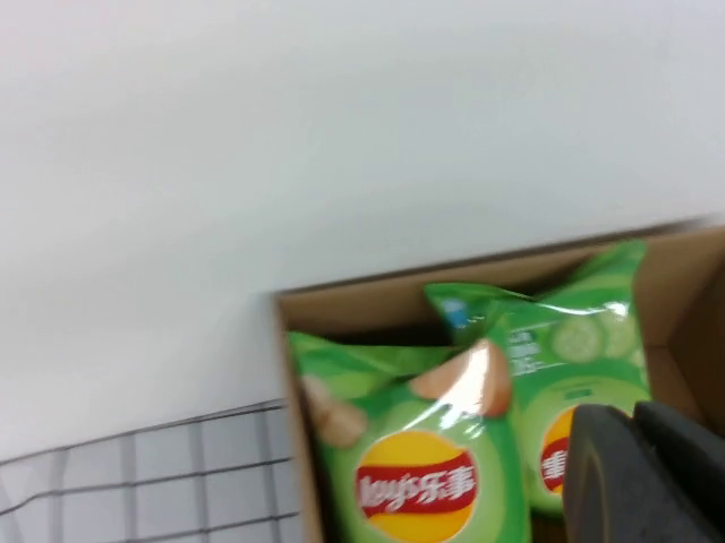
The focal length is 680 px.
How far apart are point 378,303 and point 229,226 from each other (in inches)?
4.25

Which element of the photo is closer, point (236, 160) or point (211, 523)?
point (236, 160)

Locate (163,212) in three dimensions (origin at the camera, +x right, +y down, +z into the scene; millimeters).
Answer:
(-95, -34, 335)

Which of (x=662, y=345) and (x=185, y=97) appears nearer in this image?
(x=185, y=97)

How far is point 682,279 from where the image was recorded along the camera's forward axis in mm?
469

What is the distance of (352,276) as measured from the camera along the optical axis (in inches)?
16.33

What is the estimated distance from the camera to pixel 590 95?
331mm

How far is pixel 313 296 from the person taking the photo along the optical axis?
15.90 inches

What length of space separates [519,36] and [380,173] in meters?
0.092

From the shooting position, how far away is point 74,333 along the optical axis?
15.85 inches

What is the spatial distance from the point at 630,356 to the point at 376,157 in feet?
0.621

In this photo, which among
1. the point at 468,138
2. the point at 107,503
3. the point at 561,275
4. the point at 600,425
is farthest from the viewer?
the point at 107,503

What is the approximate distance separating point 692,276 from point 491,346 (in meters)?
0.188

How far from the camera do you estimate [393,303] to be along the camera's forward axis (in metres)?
0.416

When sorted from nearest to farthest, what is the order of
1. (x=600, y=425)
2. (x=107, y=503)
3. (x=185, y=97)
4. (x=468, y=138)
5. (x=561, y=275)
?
1. (x=600, y=425)
2. (x=185, y=97)
3. (x=468, y=138)
4. (x=561, y=275)
5. (x=107, y=503)

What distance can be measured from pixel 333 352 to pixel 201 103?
0.164 metres

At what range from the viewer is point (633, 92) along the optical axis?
13.14 inches

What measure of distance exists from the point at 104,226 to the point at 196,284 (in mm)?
69

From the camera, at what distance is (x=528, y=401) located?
38.0 cm

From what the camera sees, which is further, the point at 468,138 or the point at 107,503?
the point at 107,503

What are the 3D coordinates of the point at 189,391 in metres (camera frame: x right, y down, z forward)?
(-0.124, 0.080, 0.501)

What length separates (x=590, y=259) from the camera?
0.415 m

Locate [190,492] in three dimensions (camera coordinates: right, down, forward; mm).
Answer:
(-124, 156, 508)
